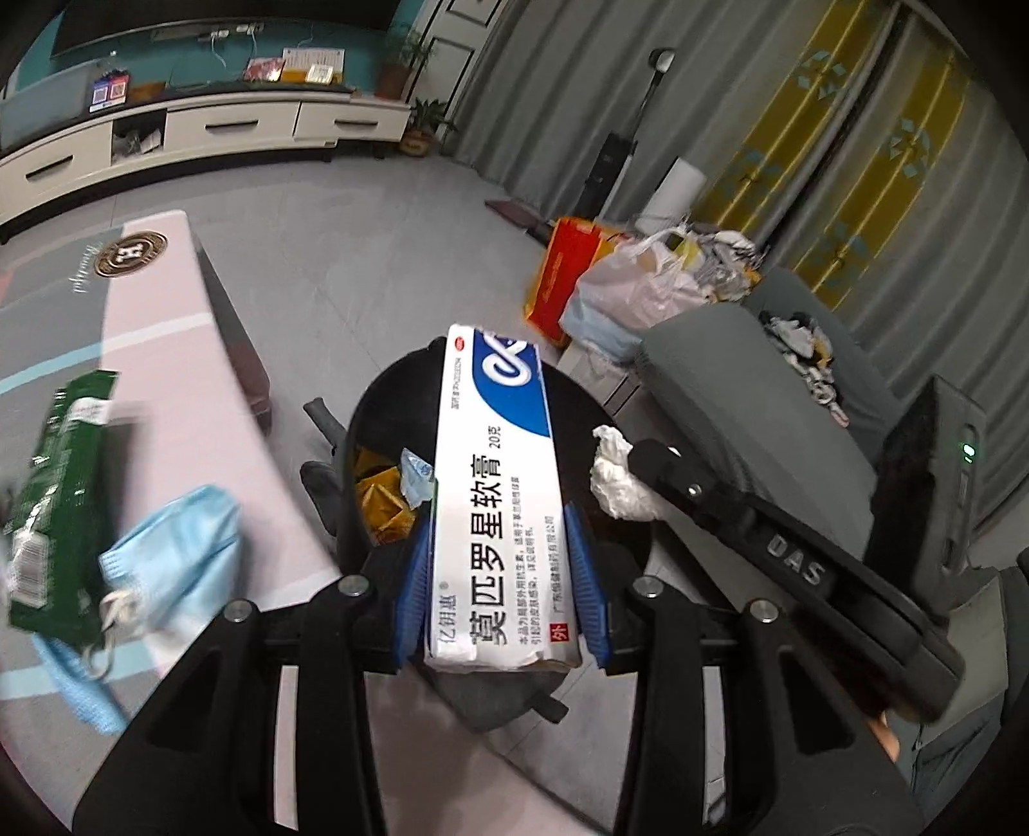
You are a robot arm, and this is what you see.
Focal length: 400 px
1. need width of the white box seen at (x=501, y=608)
Tell me briefly.
Around 39 mm, I'd say.
2. Tell me how far into the scene the white plastic bag seen at (x=637, y=285) sits, measured from the camera. Tell me briefly.
805 mm, roughly.
3. Distance between the white box seen at (x=501, y=608) and the white plastic bag seen at (x=637, y=285) please
Tell me briefly.
roughly 842 mm
